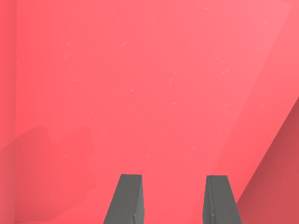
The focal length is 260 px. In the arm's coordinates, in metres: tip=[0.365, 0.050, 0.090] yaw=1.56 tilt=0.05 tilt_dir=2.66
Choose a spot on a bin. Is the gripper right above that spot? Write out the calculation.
Bin: pixel (167, 67)
Spot straight below the gripper: (172, 76)
Gap right in the picture ≈ -0.004 m
Gap up in the picture ≈ 0.007 m
Picture right, in the arm's axes = (cos(yaw), sin(yaw)) = (cos(1.56), sin(1.56)) = (0.011, 1.000)
Picture up, in the arm's axes = (-sin(yaw), cos(yaw)) = (-1.000, 0.011)
Move = gap right × picture right + gap up × picture up = -0.004 × (0.011, 1.000) + 0.007 × (-1.000, 0.011) = (-0.007, -0.004) m
New position = tip + move = (0.365, 0.050) + (-0.007, -0.004) = (0.358, 0.046) m
Length of the move = √((-0.007)² + (-0.004)²) = 0.008 m
Lined up (within 0.02 m)? 0.008 < 0.02, so yes
